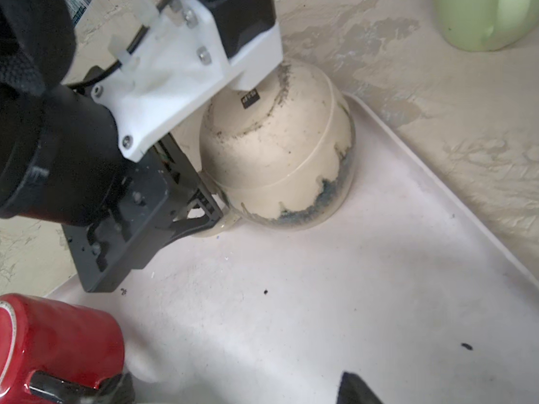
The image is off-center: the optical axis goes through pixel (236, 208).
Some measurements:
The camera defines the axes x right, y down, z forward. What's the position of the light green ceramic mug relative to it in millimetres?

[156, -115, 201]

